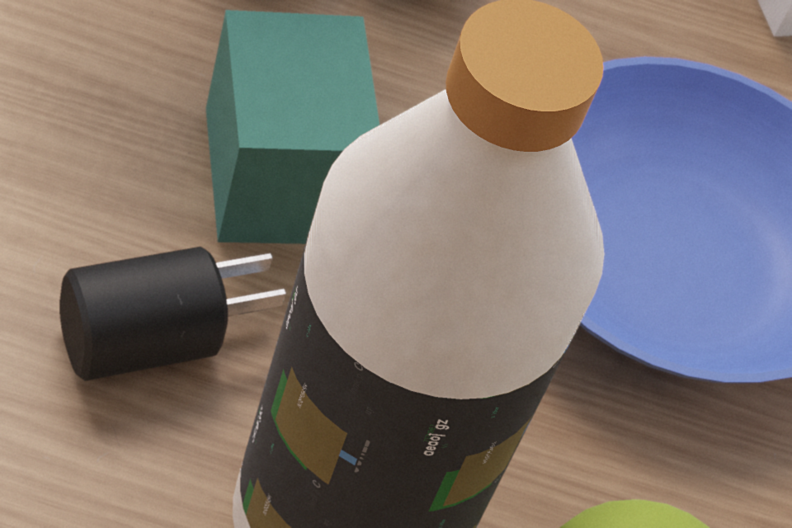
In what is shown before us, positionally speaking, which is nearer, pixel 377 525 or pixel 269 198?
pixel 377 525

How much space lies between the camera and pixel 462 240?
0.420 meters

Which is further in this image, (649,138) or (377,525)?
(649,138)

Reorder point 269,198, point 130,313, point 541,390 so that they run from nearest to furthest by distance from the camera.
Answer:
1. point 541,390
2. point 130,313
3. point 269,198

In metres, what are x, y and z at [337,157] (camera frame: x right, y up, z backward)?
(-0.017, 0.031, -0.578)

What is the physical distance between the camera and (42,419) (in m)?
0.558

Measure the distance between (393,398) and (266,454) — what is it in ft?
0.227

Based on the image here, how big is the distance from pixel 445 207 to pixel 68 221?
0.211 m

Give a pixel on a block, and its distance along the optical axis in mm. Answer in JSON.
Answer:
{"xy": [283, 118], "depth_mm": 578}

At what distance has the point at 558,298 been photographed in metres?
0.435

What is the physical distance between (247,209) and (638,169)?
0.137 m

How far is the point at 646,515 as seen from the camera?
52.0 cm

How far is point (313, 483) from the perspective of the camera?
493 millimetres

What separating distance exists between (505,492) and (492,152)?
18.9 centimetres

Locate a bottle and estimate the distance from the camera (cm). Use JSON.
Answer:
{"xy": [435, 292], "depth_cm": 42.6}

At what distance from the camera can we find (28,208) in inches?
23.57

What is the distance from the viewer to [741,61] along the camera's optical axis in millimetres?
697

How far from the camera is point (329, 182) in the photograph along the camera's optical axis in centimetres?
44.7

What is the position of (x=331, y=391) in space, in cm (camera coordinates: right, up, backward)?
(-1.5, -3.0, -46.2)
